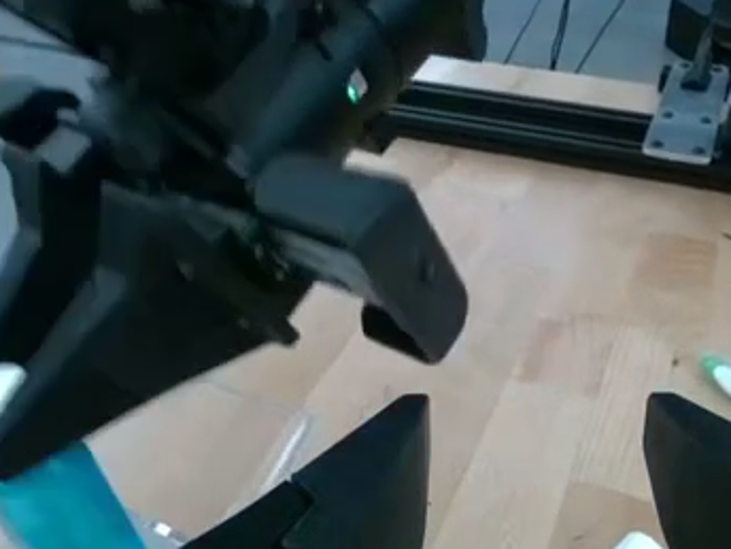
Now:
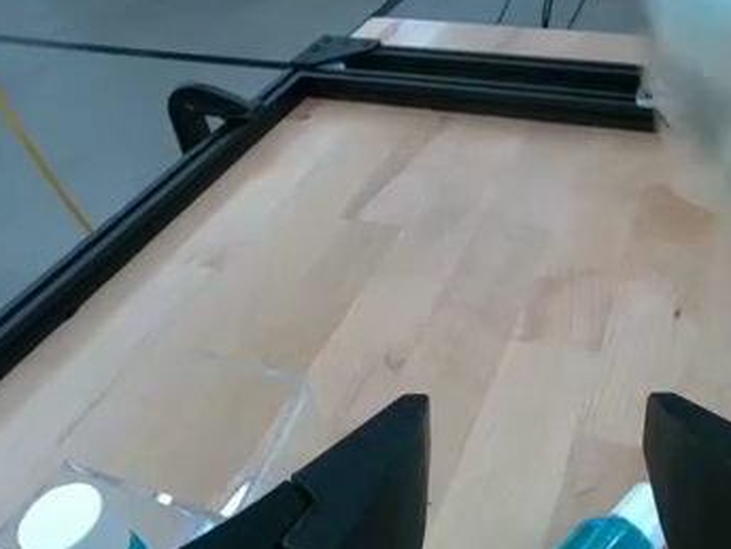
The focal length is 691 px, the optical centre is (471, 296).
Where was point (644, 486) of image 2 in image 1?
[637, 532]
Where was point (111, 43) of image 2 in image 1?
hidden
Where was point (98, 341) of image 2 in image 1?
hidden
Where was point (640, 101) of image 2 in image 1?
[646, 149]
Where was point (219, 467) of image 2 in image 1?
[214, 492]
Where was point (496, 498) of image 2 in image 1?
[489, 540]
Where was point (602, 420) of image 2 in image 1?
[597, 466]
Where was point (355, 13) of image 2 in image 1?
hidden
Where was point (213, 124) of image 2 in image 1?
hidden
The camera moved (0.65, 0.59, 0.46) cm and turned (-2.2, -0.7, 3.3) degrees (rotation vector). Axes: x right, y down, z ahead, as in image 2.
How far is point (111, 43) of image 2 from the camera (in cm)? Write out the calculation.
Same point in image 1: hidden, so can't triangulate
Estimated depth ~ 291.9 cm
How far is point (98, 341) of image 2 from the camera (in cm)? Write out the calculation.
Same point in image 1: hidden, so can't triangulate
Estimated depth ~ 37.9 cm
